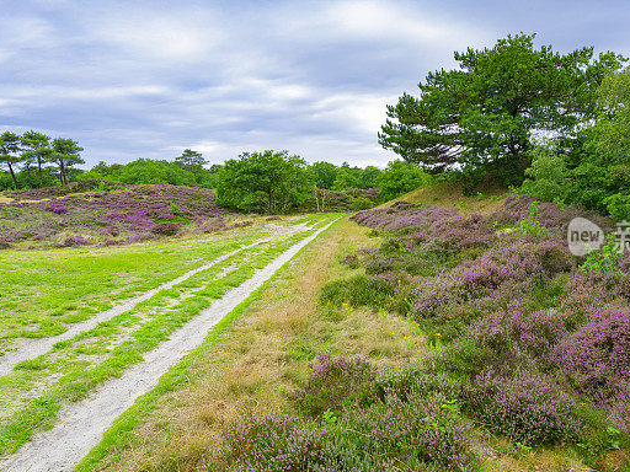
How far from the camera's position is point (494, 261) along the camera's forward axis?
1007 cm

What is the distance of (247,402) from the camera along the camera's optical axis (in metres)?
5.55

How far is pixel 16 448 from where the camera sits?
5111mm

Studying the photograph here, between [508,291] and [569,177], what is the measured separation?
13.7 metres

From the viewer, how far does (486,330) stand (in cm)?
641

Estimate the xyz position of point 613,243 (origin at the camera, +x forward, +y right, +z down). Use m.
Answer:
(8.37, 8.20, 0.22)

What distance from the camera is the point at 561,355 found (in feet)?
17.2

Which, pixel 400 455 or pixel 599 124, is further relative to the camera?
pixel 599 124

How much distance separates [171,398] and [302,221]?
37.0 metres

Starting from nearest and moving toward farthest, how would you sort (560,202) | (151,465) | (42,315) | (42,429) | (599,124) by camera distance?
1. (151,465)
2. (42,429)
3. (42,315)
4. (599,124)
5. (560,202)

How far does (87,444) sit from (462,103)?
3259 cm

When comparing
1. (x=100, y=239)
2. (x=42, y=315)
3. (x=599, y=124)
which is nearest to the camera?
(x=42, y=315)

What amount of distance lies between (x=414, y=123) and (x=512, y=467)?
34.4m

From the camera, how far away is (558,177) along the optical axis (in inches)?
683

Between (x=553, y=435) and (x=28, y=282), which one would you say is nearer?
(x=553, y=435)

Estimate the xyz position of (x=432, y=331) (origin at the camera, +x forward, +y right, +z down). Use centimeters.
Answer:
(753, 278, 220)

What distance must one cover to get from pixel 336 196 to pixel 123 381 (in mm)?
69562

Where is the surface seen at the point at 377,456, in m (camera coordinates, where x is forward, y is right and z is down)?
(3.84, 0.75, 2.56)

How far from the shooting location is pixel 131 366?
24.4ft

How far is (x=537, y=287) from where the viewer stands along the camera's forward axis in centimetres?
803

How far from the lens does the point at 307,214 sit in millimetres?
56726

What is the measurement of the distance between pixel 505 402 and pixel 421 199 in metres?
37.1

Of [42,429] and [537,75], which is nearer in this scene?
[42,429]
